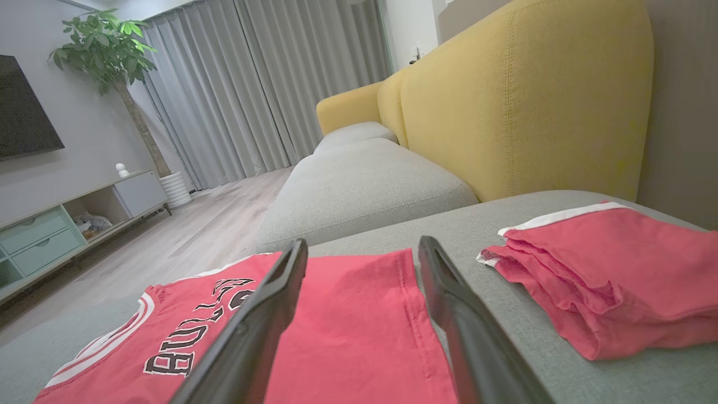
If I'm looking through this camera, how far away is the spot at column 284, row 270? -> 9 cm.
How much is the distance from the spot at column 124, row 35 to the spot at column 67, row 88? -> 72 cm.
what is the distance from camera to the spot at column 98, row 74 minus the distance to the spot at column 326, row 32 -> -72 cm.
